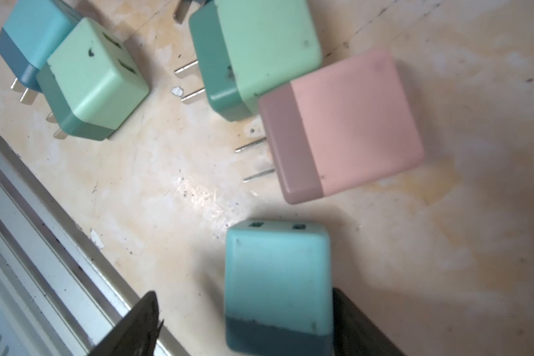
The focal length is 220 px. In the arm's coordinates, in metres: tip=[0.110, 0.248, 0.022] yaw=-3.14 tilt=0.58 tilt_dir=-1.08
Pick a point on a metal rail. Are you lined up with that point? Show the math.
Metal rail: pixel (25, 206)
Where the gripper would land: (239, 306)
Error right in the image: about -0.175 m
Error up in the image: about 0.035 m
Image right, in the arm's axes = (cos(yaw), sin(yaw)) = (cos(-3.14), sin(-3.14)) = (-1.000, -0.002)
Image up, in the arm's axes = (-sin(yaw), cos(yaw)) = (0.002, -1.000)
Move = error right * image right + error up * image up = -0.175 * (-1.000, -0.002) + 0.035 * (0.002, -1.000) = (0.175, -0.035) m
Target = tip + move = (0.110, 0.248) + (0.175, -0.035) = (0.285, 0.213) m
Length of the move = sqrt(0.175^2 + (-0.035)^2) = 0.178 m
Lined up (within 0.02 m)? 0.178 >= 0.02, so no
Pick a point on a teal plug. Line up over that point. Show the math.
Teal plug: pixel (279, 280)
Where the gripper would land: (239, 306)
Error right in the image: about 0.019 m
Error up in the image: about 0.016 m
Image right, in the arm's axes = (cos(yaw), sin(yaw)) = (cos(-3.14), sin(-3.14)) = (-1.000, -0.002)
Image up, in the arm's axes = (-sin(yaw), cos(yaw)) = (0.002, -1.000)
Move = error right * image right + error up * image up = 0.019 * (-1.000, -0.002) + 0.016 * (0.002, -1.000) = (-0.019, -0.016) m
Target = tip + move = (0.110, 0.248) + (-0.019, -0.016) = (0.091, 0.232) m
Length of the move = sqrt((-0.019)^2 + (-0.016)^2) = 0.025 m
Lined up already (within 0.02 m)? 0.025 >= 0.02, so no
